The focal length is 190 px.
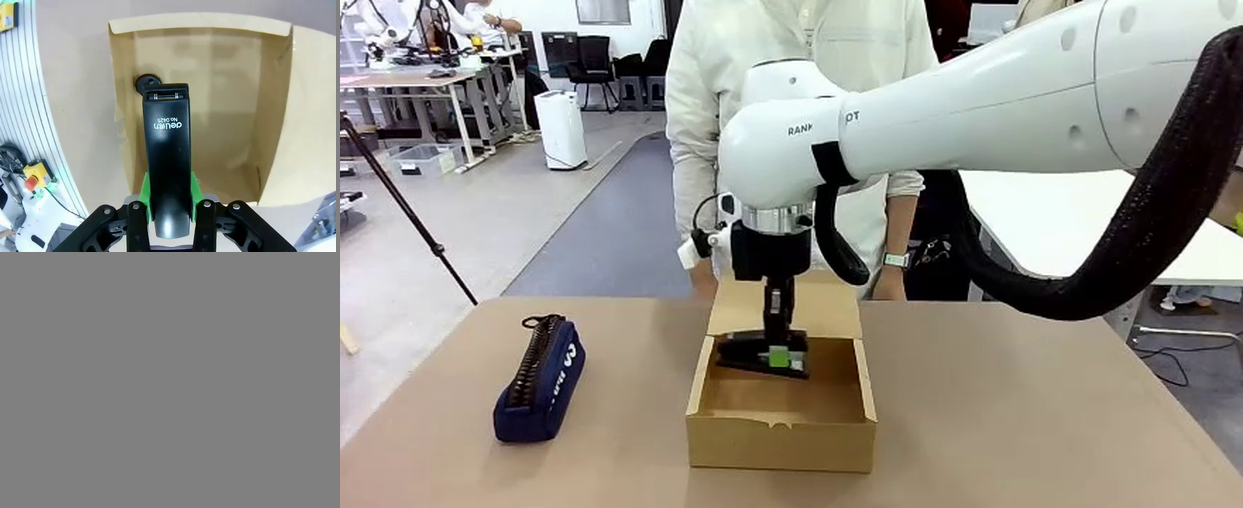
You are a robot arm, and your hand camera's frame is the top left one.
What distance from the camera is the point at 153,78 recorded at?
0.248 metres

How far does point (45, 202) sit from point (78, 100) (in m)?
0.474

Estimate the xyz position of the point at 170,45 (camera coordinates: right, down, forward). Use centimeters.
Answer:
(0.2, -11.4, 24.1)

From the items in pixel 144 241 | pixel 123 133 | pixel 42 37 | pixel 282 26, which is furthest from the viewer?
pixel 42 37

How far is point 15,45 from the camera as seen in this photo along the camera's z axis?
14.46 inches

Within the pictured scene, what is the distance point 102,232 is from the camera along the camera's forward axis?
0.090 m

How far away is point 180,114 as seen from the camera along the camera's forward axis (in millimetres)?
111

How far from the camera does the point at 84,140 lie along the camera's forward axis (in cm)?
31.9

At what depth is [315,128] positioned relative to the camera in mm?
180

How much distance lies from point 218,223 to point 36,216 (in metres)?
0.641

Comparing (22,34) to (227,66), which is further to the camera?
(22,34)

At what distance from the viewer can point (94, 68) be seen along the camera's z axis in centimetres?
26.2

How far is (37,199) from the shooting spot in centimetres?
52.3

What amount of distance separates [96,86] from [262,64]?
0.246m

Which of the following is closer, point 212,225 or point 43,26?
point 212,225

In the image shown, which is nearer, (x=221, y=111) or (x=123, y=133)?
(x=123, y=133)

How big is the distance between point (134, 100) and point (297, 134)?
21.6cm

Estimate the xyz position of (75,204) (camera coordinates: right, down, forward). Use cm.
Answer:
(-34.1, 27.2, 59.9)

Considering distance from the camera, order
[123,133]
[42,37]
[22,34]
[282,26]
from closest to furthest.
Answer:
[282,26] → [123,133] → [42,37] → [22,34]

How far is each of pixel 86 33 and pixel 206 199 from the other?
0.877 ft

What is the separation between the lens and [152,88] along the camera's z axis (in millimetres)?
111

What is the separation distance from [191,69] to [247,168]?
18.9cm

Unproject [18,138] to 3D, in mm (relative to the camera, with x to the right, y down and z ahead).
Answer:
(-511, 29, 503)
